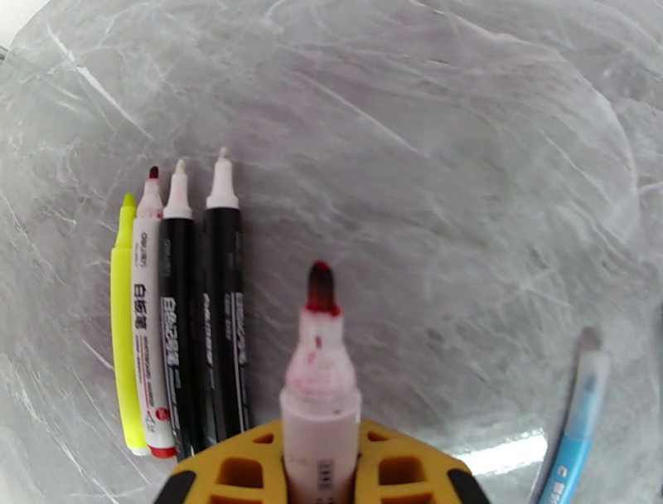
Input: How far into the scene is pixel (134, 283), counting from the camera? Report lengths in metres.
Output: 0.127
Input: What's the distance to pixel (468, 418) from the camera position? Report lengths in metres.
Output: 0.115
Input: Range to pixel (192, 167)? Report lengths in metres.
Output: 0.142
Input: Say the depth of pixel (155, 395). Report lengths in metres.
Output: 0.124
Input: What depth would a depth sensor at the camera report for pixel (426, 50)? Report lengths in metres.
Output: 0.126
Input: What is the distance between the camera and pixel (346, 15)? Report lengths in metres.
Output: 0.134
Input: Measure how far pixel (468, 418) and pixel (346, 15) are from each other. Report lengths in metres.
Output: 0.185
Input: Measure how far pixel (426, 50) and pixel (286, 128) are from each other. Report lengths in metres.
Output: 0.072
